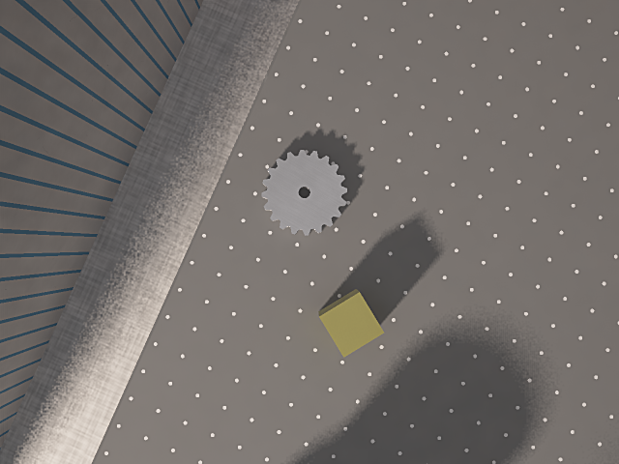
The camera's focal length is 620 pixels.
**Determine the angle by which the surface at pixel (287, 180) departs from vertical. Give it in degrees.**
90 degrees

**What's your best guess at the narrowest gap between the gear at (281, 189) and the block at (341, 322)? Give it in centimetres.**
4 cm

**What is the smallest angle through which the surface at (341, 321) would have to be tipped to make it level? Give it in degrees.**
0 degrees

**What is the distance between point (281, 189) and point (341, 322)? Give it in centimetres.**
9 cm

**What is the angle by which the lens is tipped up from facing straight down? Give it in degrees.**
1 degree

